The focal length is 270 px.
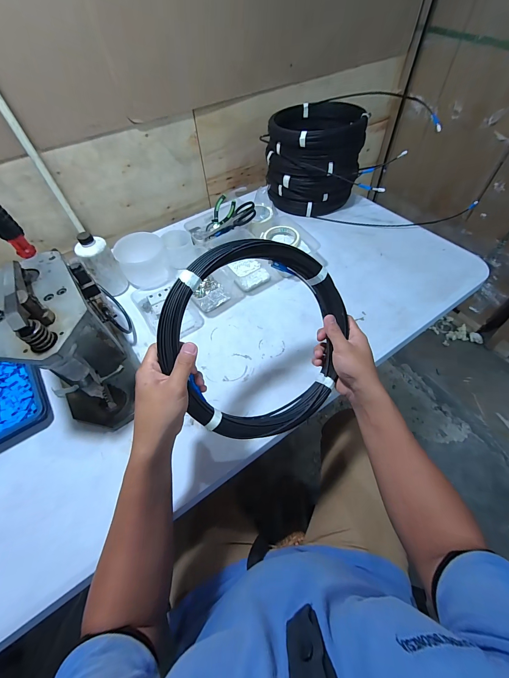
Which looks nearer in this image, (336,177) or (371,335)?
(371,335)

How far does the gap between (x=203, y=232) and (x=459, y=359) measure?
1.340 m

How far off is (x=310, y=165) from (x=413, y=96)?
0.838 meters

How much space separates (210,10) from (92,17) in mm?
293

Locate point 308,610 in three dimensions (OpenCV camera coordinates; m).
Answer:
(0.052, 0.257, 0.260)

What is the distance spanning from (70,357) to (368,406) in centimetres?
43.5

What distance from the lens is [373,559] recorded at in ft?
1.550

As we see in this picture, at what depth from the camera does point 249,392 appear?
555 mm

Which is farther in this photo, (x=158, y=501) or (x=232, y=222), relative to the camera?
(x=232, y=222)

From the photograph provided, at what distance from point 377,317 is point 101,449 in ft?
2.089

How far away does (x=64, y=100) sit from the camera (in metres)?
0.676

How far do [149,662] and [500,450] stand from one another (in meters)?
1.368

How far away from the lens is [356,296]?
2.246ft

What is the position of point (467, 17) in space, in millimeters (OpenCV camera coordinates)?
(714, -1077, 919)

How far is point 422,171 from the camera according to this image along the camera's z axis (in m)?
1.263

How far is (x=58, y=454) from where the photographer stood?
1.622ft

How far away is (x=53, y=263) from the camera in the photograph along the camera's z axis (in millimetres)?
476

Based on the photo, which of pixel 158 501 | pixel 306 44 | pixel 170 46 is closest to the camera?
pixel 158 501

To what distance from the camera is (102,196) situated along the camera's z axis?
0.840 meters

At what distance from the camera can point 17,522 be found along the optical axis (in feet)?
1.419

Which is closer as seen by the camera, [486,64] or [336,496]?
[336,496]

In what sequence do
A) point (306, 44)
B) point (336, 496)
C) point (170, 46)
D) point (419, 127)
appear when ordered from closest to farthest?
point (336, 496) → point (170, 46) → point (306, 44) → point (419, 127)

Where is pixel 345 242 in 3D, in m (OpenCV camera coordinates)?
(0.270, -0.286, 0.810)
